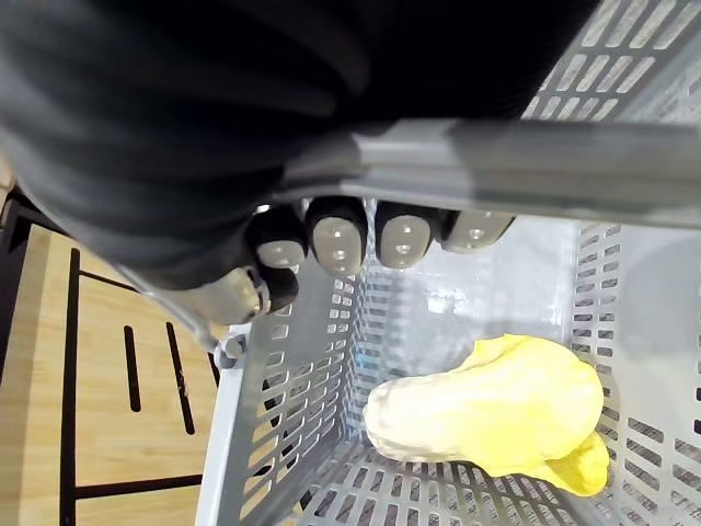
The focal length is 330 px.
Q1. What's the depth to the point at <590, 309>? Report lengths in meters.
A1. Close to 0.251 meters.

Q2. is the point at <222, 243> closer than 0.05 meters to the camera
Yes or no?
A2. No

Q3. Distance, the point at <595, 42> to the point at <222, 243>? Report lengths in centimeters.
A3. I get 23.3 centimeters.

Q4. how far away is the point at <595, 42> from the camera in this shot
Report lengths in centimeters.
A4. Estimated at 18.0 centimeters.

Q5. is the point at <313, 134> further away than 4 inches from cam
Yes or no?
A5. No

